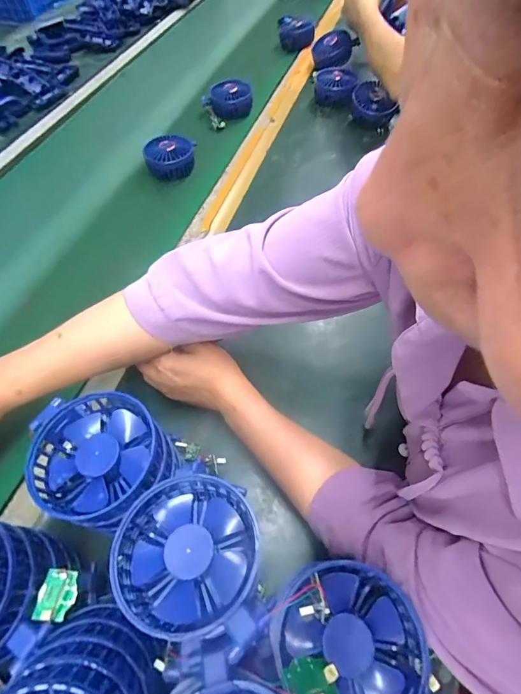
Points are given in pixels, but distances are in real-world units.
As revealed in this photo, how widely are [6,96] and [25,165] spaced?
0.236 m

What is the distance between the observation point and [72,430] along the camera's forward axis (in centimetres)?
29.8

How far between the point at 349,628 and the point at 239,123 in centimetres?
84.4

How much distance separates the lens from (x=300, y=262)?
0.316 metres

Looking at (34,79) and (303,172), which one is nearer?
(303,172)

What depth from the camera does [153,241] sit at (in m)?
0.781

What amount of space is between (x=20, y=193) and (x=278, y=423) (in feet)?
2.123

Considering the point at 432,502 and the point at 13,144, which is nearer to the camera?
the point at 432,502

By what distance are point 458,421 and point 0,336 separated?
2.373 ft

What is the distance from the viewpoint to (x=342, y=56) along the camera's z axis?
84.9cm

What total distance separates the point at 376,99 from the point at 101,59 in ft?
2.227

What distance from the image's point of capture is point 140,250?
2.525 ft

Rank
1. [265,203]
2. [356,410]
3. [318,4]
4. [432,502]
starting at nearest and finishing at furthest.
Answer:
[432,502] < [356,410] < [265,203] < [318,4]

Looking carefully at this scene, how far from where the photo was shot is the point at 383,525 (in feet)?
0.995

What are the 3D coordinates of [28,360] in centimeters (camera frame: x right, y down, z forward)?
(-21.7, 1.3, 36.2)

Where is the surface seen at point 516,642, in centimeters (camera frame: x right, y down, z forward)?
(11.7, 13.5, 17.6)

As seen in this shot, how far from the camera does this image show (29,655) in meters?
0.246

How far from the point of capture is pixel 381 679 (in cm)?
23.2

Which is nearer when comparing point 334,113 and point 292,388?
point 292,388

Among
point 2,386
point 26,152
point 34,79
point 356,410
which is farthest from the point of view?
point 34,79

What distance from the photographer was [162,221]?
768 mm

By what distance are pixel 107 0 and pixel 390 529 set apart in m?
1.366

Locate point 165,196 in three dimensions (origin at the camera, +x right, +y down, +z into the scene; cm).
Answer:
(-18.3, -29.2, 74.7)
